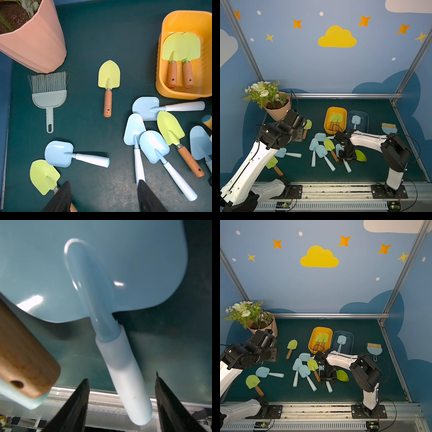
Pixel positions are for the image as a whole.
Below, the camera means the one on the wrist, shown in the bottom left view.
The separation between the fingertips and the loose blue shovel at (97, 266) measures 8.6 cm.
